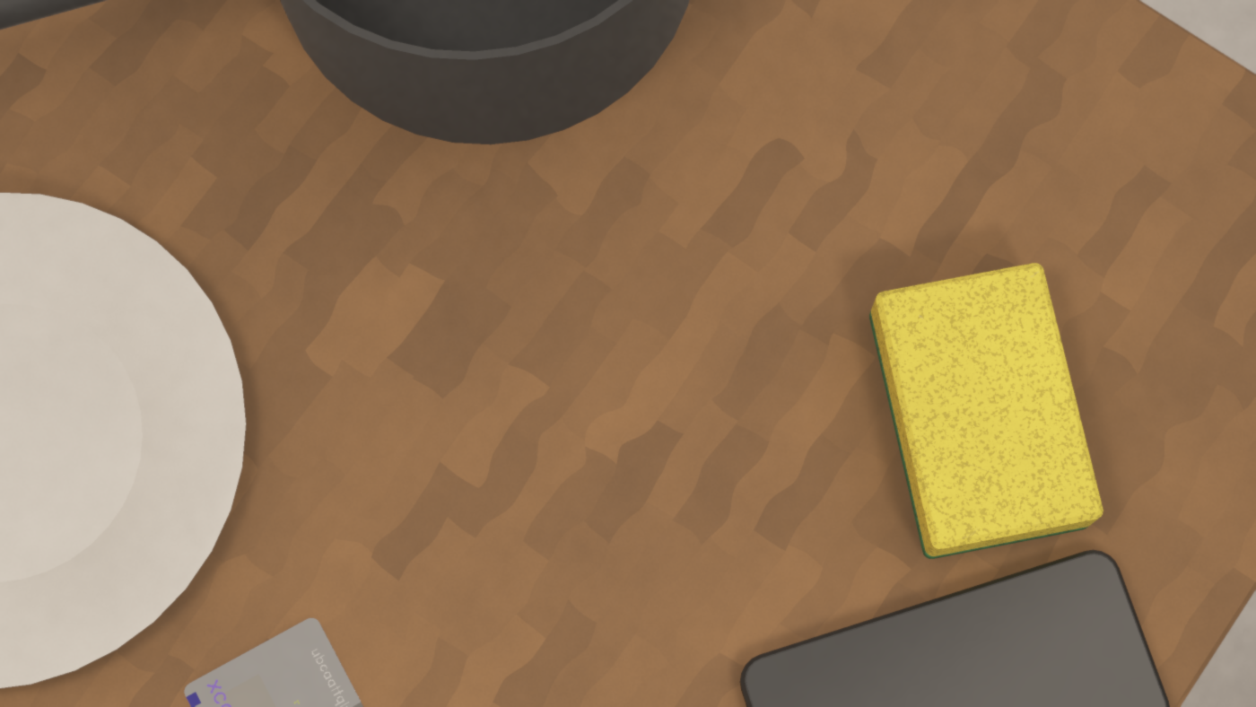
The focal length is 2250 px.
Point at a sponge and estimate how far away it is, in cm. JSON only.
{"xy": [984, 411], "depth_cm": 80.4}
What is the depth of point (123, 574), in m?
0.806
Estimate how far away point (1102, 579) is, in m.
0.809
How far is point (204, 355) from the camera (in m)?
0.823
